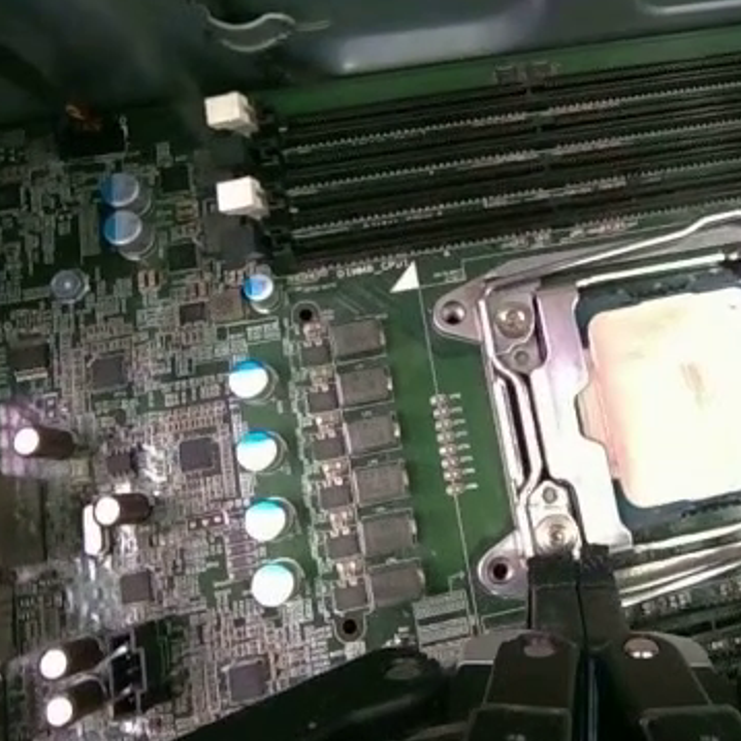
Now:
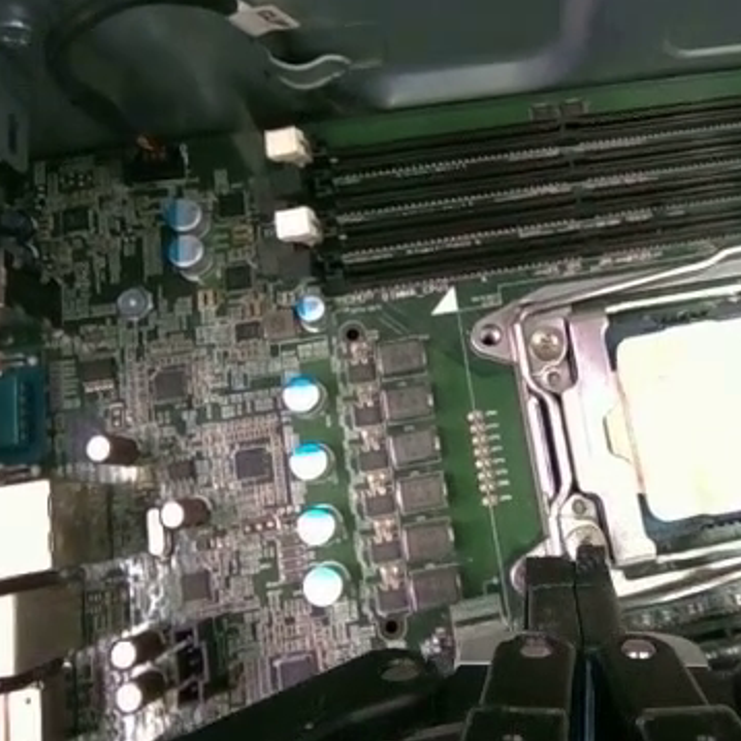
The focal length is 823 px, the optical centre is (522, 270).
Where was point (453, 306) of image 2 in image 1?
[413, 283]
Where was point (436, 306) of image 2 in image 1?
[395, 283]
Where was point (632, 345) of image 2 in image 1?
[605, 321]
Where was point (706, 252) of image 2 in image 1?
[684, 221]
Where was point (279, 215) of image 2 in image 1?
[221, 187]
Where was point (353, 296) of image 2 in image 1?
[306, 274]
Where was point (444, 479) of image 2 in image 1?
[405, 468]
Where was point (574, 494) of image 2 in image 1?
[545, 481]
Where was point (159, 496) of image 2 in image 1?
[97, 491]
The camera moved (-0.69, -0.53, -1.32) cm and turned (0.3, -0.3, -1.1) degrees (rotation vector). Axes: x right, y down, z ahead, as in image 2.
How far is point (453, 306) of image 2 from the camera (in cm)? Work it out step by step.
Match in image 1: (413, 283)
Lens distortion: small
Without the rotation = (413, 283) rotated by (-0.3, 0.3, 1.1) degrees = (417, 285)
Disparity in x = 417 - 453 = -36 px
Pixels from centre = 417 - 522 = -105 px
Depth = (focal length · move right - pixels from centre · move ahead) / disparity = (823 · (-0.69) - (-105) · (-1.32)) / (-36) = (-567.87 - 138.6) / (-36) = -706.47 / (-36) = 19.6 cm
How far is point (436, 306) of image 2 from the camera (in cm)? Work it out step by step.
Match in image 1: (395, 283)
Lens distortion: small
Without the rotation = (395, 283) rotated by (-0.3, 0.3, 1.1) degrees = (399, 285)
Disparity in x = 399 - 436 = -37 px
Pixels from centre = 399 - 522 = -123 px
Depth = (focal length · move right - pixels from centre · move ahead) / disparity = (823 · (-0.69) - (-123) · (-1.32)) / (-37) = (-567.87 - 162.36) / (-37) = -730.23 / (-37) = 19.7 cm
